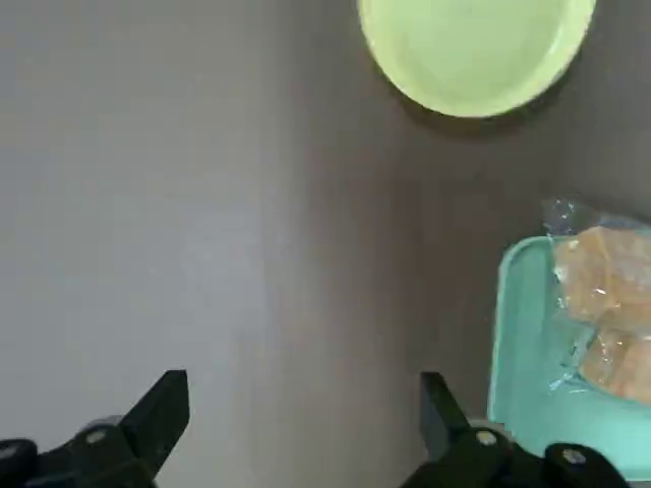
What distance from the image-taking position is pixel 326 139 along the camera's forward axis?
345 millimetres

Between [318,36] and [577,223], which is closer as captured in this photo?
[318,36]

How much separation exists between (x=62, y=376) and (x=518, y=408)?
1.507 ft

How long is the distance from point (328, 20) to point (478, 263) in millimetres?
253

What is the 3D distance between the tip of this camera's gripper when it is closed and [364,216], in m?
0.224

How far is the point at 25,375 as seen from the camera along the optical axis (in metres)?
0.385

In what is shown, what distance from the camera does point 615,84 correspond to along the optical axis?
13.43 inches

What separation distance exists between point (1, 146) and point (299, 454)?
40.2 cm

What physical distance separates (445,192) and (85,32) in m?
0.333

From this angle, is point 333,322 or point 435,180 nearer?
point 435,180

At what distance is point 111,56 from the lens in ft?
1.073

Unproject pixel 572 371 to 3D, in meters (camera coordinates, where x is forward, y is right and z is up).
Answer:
(0.397, 0.249, -0.124)

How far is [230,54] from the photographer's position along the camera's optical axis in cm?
32.9

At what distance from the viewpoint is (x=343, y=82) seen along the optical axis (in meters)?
0.336

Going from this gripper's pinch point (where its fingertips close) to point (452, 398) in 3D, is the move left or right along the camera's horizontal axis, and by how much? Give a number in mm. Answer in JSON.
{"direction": "right", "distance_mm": 46}

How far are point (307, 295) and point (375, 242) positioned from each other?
81 millimetres

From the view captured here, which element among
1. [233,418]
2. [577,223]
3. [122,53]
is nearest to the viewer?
[122,53]

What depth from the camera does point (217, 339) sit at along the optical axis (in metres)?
0.381

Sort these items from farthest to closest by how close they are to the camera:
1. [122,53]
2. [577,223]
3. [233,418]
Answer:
1. [233,418]
2. [577,223]
3. [122,53]

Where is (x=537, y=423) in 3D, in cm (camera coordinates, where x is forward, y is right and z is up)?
(40.7, 21.9, -18.1)

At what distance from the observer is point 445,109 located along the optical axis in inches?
12.98

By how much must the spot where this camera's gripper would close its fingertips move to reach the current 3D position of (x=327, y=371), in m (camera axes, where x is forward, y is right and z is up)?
(0.235, 0.008, -0.070)

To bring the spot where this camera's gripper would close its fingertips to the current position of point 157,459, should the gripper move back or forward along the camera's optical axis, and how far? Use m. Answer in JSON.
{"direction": "back", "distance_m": 0.040}

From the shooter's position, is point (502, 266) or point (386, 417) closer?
point (502, 266)

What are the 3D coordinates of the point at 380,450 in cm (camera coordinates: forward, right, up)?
(41.1, 5.6, -21.1)

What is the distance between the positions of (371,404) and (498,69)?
33.2cm

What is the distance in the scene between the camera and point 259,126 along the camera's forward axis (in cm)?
34.2
